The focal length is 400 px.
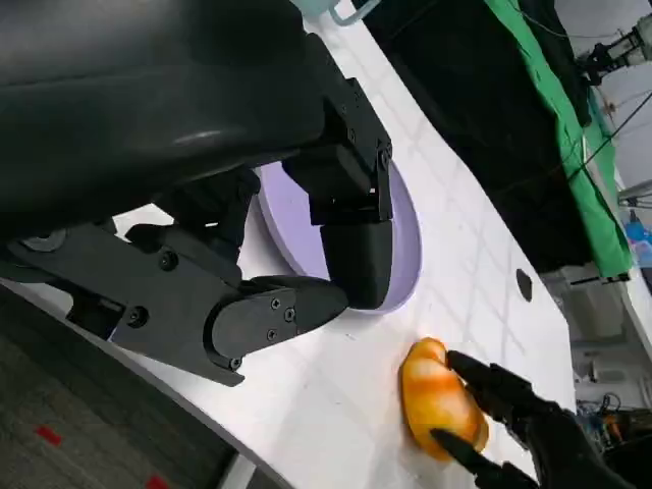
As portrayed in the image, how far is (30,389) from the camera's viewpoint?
74.7 cm

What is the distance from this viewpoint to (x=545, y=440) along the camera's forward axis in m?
0.279

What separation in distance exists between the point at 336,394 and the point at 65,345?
75.3 cm

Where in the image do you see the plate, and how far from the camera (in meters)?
[408, 239], 0.420 meters

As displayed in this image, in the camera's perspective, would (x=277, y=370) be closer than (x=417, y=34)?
Yes

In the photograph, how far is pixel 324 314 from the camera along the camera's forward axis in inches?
5.20

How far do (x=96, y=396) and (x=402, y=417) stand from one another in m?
0.745

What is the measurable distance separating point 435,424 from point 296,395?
12.7cm

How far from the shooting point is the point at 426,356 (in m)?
0.361

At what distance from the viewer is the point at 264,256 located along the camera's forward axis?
0.292 meters

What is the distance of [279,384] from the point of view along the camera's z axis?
26.8 cm

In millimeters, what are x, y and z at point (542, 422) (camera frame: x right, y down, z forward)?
(156, 131, 293)

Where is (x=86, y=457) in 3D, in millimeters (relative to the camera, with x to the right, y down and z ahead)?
(-480, 416, 775)

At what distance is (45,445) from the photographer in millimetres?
735

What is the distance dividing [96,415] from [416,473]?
29.38 inches

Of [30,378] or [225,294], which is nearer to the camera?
[225,294]

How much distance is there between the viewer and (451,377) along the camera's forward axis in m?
0.347

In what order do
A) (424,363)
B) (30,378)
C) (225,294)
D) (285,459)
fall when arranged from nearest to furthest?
(225,294) → (285,459) → (424,363) → (30,378)
